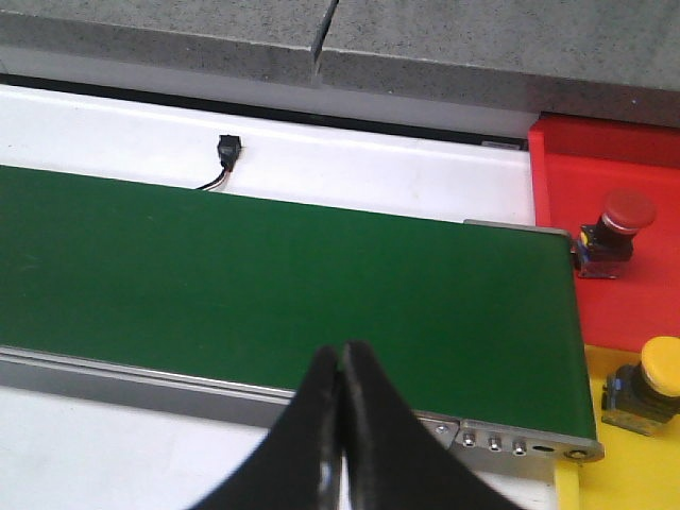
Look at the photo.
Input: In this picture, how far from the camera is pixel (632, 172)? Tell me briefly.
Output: Roughly 20 inches from the viewpoint.
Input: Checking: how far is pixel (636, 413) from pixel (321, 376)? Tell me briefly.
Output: Approximately 12 inches.
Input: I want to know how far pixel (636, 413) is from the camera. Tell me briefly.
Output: Depth: 13 inches.
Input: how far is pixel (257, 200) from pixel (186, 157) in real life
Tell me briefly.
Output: About 6 inches apart.
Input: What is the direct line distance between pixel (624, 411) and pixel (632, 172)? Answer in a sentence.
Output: I get 10 inches.
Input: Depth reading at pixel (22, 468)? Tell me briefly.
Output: About 13 inches from the camera.
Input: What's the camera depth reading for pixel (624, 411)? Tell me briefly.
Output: 13 inches from the camera.
